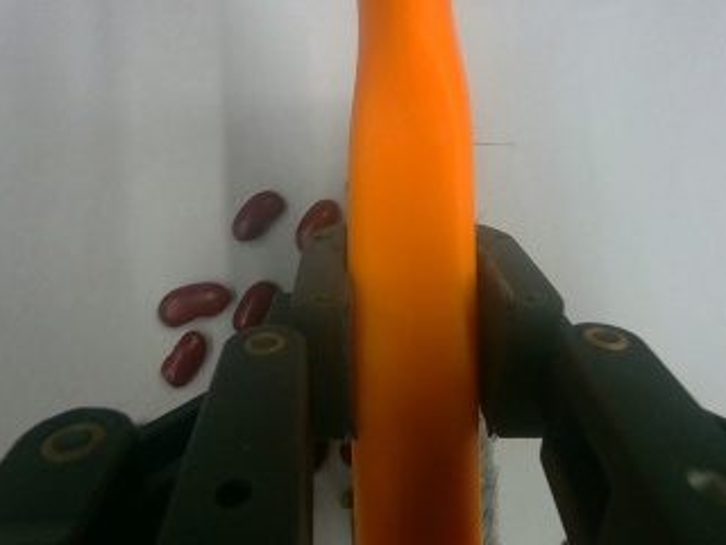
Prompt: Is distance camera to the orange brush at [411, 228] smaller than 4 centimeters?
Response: No.

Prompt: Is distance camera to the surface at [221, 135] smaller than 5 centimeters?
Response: No.

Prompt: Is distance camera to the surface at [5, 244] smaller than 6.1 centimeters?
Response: No.

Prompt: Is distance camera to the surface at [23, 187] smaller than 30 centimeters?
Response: Yes.

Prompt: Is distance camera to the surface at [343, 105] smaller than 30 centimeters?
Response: Yes.

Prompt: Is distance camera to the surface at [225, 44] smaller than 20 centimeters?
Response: Yes.

